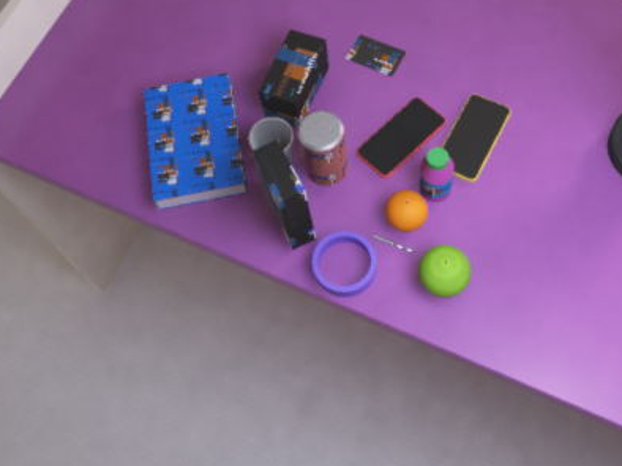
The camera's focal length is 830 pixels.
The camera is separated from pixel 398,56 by 1.35 m.
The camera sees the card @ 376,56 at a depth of 1.35 m.
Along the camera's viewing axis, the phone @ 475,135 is 1.27 m out.
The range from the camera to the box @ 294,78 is 1.26 m.
